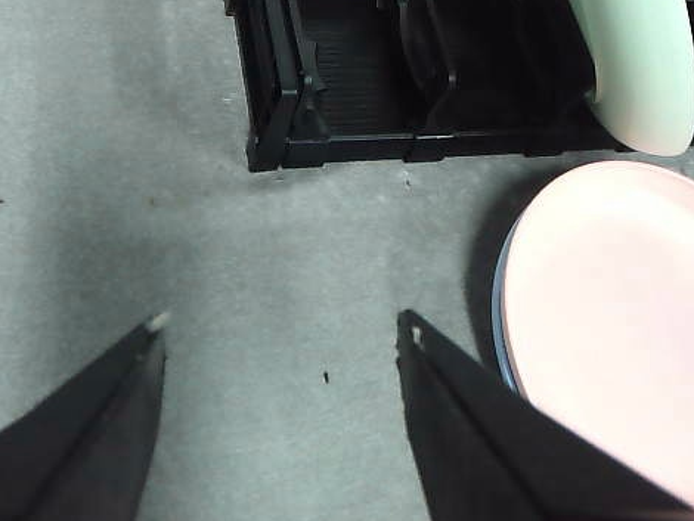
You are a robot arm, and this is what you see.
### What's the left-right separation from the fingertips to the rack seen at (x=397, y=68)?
6.9 cm to the right.

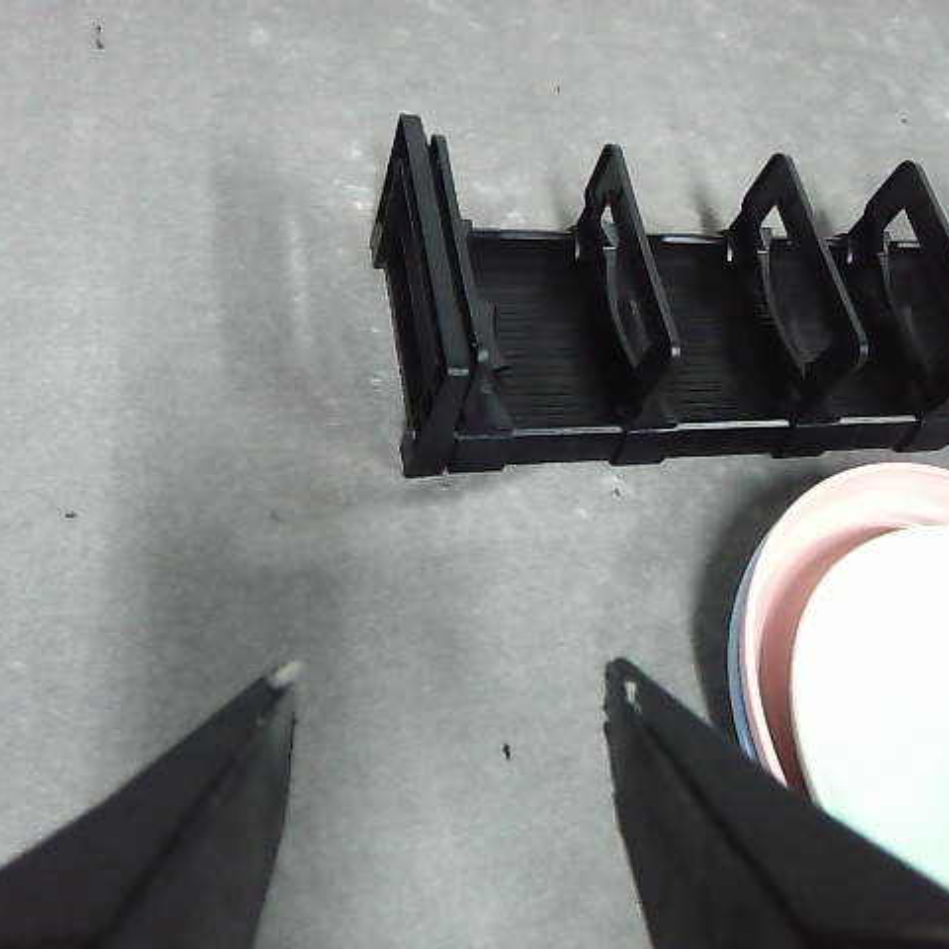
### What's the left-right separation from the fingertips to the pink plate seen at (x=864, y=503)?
17.6 cm to the right.

